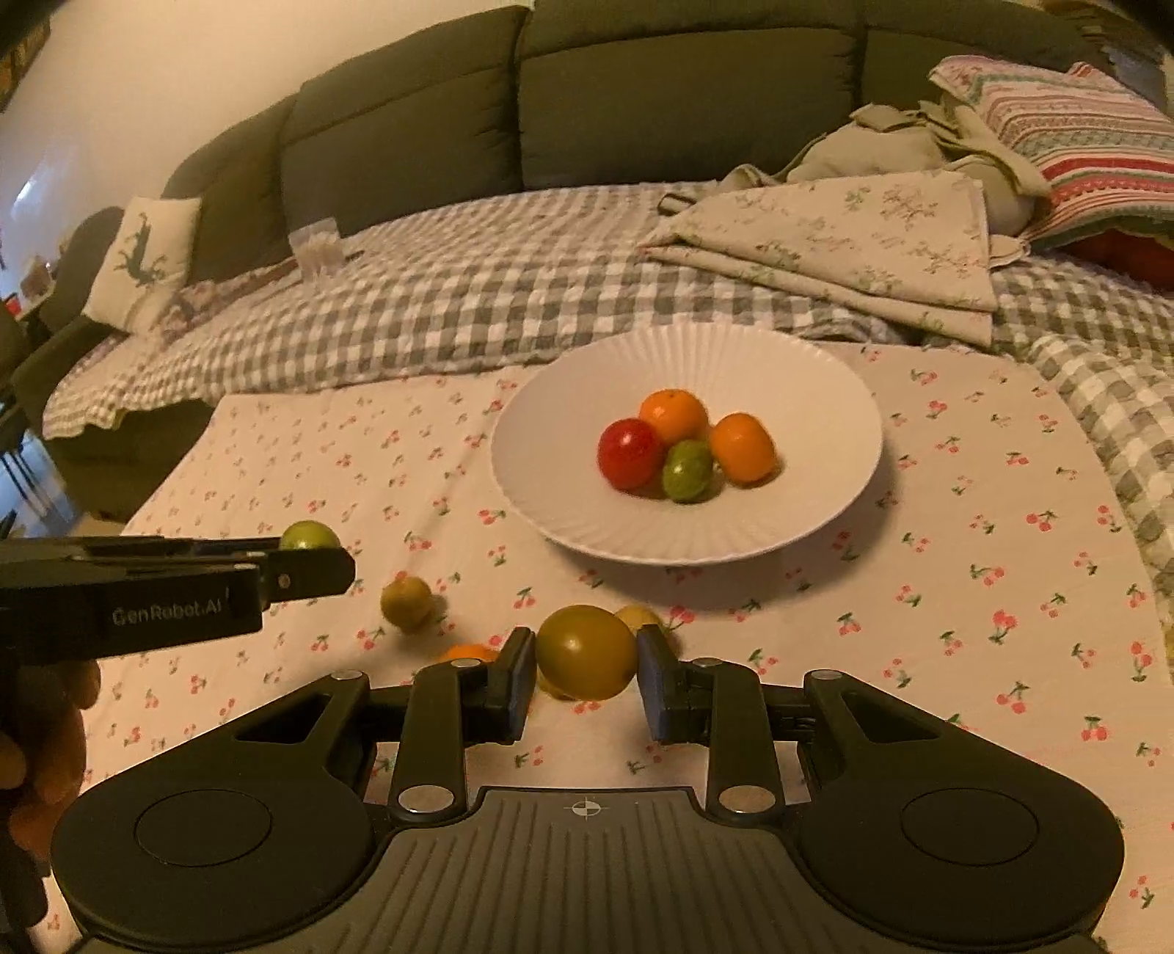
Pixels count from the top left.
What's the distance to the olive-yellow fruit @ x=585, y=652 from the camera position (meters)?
0.125m
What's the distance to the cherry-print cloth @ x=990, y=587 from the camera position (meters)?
0.206m
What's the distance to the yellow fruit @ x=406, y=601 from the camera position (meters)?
0.261m
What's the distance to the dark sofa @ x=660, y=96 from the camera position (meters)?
0.686m
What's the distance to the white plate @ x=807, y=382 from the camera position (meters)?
0.308m
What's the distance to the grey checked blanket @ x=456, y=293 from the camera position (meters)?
0.467m
